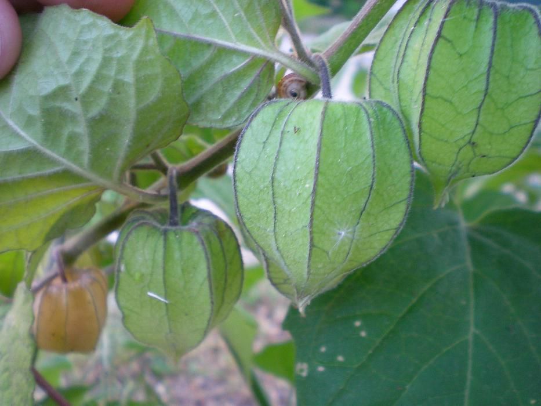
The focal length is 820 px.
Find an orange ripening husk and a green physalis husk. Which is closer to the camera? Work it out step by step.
Orange ripening husk: pixel (71, 312), depth: about 22.1 cm
Green physalis husk: pixel (320, 190), depth: about 15.9 cm
Comparison: 15.9 < 22.1
Answer: green physalis husk
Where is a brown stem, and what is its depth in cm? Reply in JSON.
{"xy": [124, 211], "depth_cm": 21.1}
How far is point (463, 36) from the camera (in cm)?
16.3
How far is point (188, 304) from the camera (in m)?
0.19
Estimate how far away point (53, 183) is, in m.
0.19
